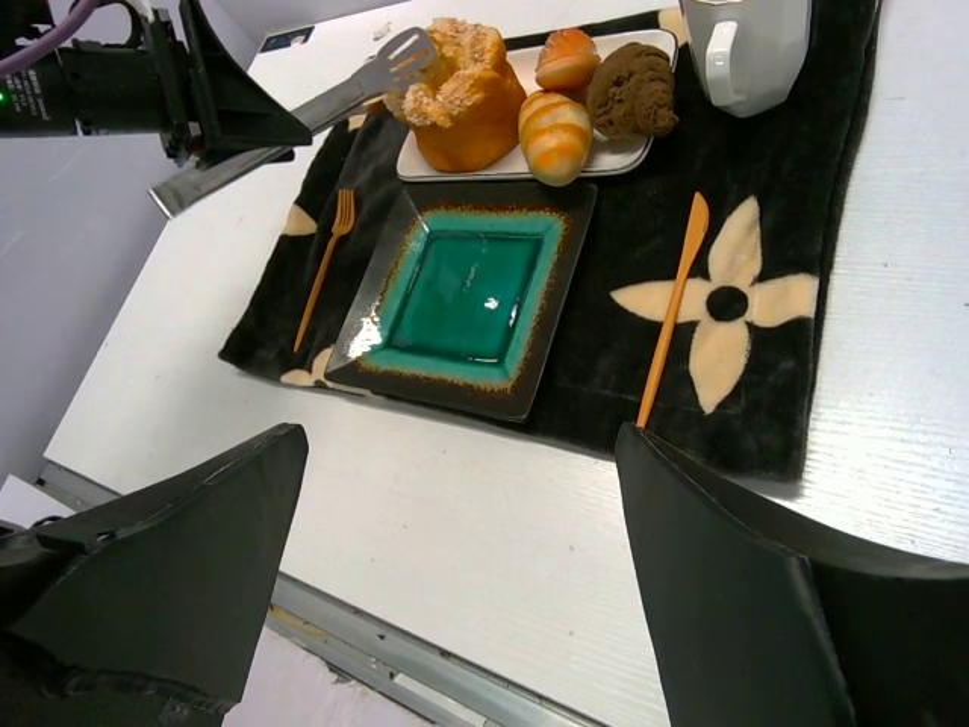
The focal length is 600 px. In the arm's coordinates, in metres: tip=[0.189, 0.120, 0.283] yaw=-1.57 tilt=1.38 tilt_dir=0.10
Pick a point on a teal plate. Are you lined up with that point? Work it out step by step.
Teal plate: pixel (451, 318)
Where the gripper would land if lowered vertically: (670, 577)
Offset right in the image ≈ -0.151 m
Offset up in the image ≈ 0.218 m
Image right, in the arm's axes = (cos(yaw), sin(yaw)) = (cos(-1.57), sin(-1.57)) = (0.001, -1.000)
Image up, in the arm's axes = (-sin(yaw), cos(yaw)) = (1.000, 0.001)
Move = offset right * image right + offset up * image up = -0.151 * (0.001, -1.000) + 0.218 * (1.000, 0.001) = (0.218, 0.151) m
Goal = tip + move = (0.189, 0.120) + (0.218, 0.151) = (0.407, 0.271) m
Distance to move = sqrt(0.218^2 + 0.151^2) = 0.265 m
Lined up (within 0.02 m)? 0.265 >= 0.02, so no
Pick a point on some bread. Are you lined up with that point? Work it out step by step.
Bread: pixel (553, 121)
Where the gripper would land if lowered vertically: (670, 577)
Offset right in the image ≈ -0.032 m
Offset up in the image ≈ 0.338 m
Image right, in the arm's axes = (cos(yaw), sin(yaw)) = (cos(-1.57), sin(-1.57)) = (0.001, -1.000)
Image up, in the arm's axes = (-sin(yaw), cos(yaw)) = (1.000, 0.001)
Move = offset right * image right + offset up * image up = -0.032 * (0.001, -1.000) + 0.338 * (1.000, 0.001) = (0.338, 0.032) m
Goal = tip + move = (0.189, 0.120) + (0.338, 0.032) = (0.527, 0.152) m
Distance to move = sqrt(0.338^2 + 0.032^2) = 0.340 m
Lined up (within 0.02 m)? 0.340 >= 0.02, so no
